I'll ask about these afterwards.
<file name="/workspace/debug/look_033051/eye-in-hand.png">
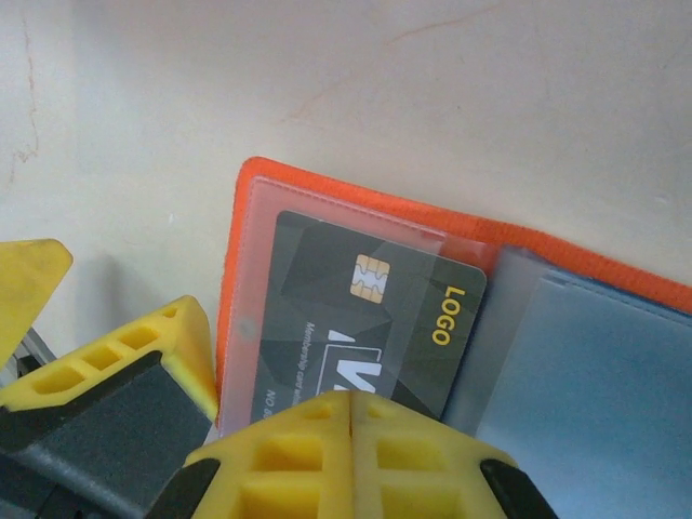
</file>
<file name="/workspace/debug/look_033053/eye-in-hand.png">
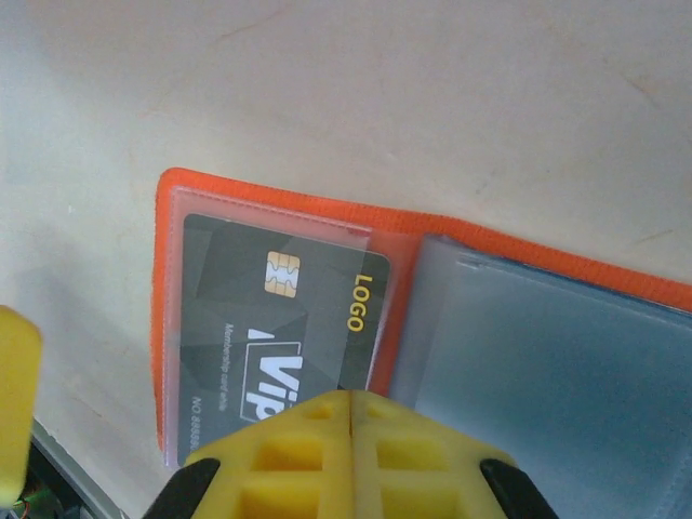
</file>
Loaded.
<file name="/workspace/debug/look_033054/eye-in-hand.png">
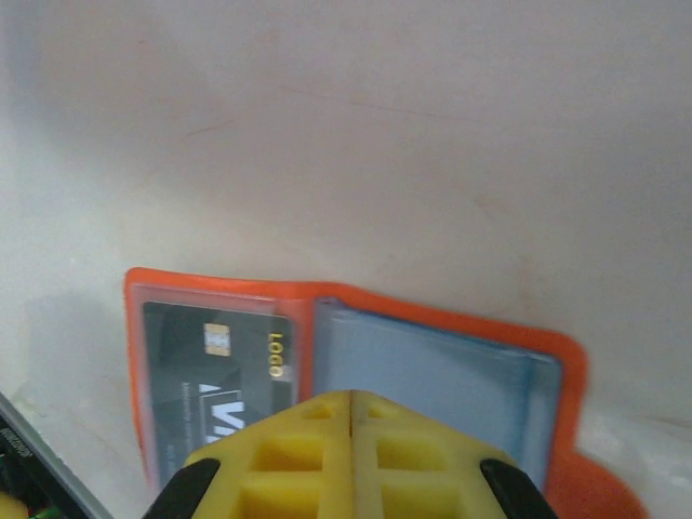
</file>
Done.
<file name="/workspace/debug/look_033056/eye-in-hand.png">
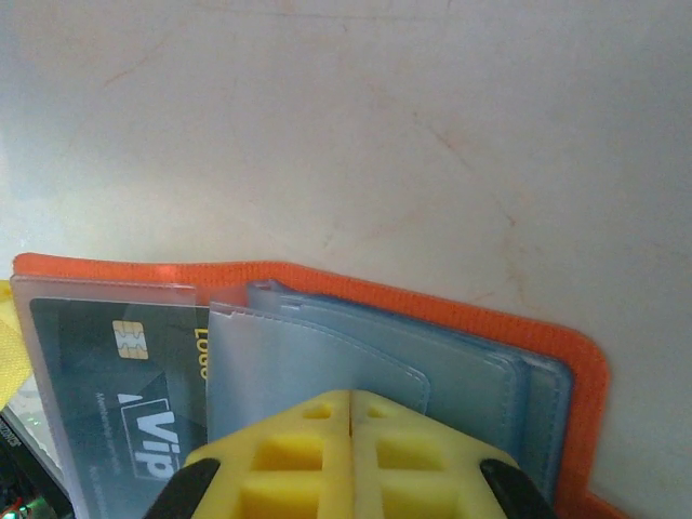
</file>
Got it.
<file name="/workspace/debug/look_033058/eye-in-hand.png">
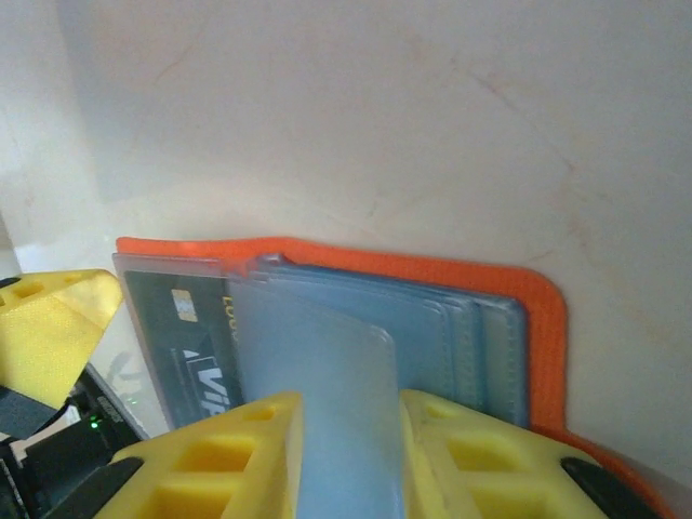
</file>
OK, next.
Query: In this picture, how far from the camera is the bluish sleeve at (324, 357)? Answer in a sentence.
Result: The distance between the lens and the bluish sleeve at (324, 357) is 11.0 cm.
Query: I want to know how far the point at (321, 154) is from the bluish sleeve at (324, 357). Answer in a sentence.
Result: Taking depth into account, the point at (321, 154) and the bluish sleeve at (324, 357) are 5.1 cm apart.
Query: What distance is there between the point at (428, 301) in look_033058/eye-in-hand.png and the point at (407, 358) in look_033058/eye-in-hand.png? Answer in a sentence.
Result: The point at (428, 301) in look_033058/eye-in-hand.png and the point at (407, 358) in look_033058/eye-in-hand.png sit about 1.6 cm from each other.
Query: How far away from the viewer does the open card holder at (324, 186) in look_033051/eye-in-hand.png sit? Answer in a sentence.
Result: The open card holder at (324, 186) in look_033051/eye-in-hand.png sits 11.7 cm from the camera.
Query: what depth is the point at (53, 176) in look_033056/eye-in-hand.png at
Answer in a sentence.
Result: In camera coordinates, the point at (53, 176) in look_033056/eye-in-hand.png has a depth of 16.9 cm.
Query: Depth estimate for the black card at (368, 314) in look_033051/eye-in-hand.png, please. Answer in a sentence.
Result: The range from the camera to the black card at (368, 314) in look_033051/eye-in-hand.png is 11.0 cm.
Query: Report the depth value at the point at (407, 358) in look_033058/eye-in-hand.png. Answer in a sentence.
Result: From where the picture was taken, the point at (407, 358) in look_033058/eye-in-hand.png is about 9.2 cm away.
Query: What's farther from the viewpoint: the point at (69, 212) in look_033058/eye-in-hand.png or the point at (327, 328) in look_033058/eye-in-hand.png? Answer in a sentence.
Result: Of the pair the point at (69, 212) in look_033058/eye-in-hand.png and the point at (327, 328) in look_033058/eye-in-hand.png, the one farther out is the point at (69, 212) in look_033058/eye-in-hand.png.
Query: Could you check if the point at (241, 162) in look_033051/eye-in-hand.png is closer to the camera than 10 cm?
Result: No.
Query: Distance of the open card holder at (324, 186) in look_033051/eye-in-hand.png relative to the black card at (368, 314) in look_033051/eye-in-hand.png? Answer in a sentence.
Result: The Euclidean distance from the black card at (368, 314) in look_033051/eye-in-hand.png to the open card holder at (324, 186) in look_033051/eye-in-hand.png measures 3.7 cm.
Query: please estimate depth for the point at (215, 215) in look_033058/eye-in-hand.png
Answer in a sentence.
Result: The picture puts the point at (215, 215) in look_033058/eye-in-hand.png at a depth of 13.9 cm.
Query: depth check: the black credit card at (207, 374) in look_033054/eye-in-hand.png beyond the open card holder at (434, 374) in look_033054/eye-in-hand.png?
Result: Yes.
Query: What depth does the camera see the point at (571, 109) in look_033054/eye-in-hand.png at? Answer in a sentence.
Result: The camera sees the point at (571, 109) in look_033054/eye-in-hand.png at a depth of 9.2 cm.
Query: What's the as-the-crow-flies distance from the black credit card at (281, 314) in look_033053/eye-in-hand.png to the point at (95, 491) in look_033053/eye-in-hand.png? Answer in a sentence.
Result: The 3D distance between the black credit card at (281, 314) in look_033053/eye-in-hand.png and the point at (95, 491) in look_033053/eye-in-hand.png comes to 23.2 cm.
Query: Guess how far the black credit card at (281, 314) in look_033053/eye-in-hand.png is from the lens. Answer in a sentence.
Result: In camera coordinates, the black credit card at (281, 314) in look_033053/eye-in-hand.png has a depth of 11.6 cm.
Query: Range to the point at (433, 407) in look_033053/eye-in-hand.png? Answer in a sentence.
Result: Looking through the camera, the point at (433, 407) in look_033053/eye-in-hand.png is about 10.9 cm away.
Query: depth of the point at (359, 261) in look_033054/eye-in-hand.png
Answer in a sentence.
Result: The point at (359, 261) in look_033054/eye-in-hand.png has a depth from the camera of 13.0 cm.
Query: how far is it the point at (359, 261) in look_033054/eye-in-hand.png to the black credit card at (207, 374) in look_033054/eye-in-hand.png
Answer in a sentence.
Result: A straight line from the point at (359, 261) in look_033054/eye-in-hand.png to the black credit card at (207, 374) in look_033054/eye-in-hand.png would be 6.6 cm long.
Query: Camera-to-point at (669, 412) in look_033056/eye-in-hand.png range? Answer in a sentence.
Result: The point at (669, 412) in look_033056/eye-in-hand.png is at a depth of 6.3 cm.
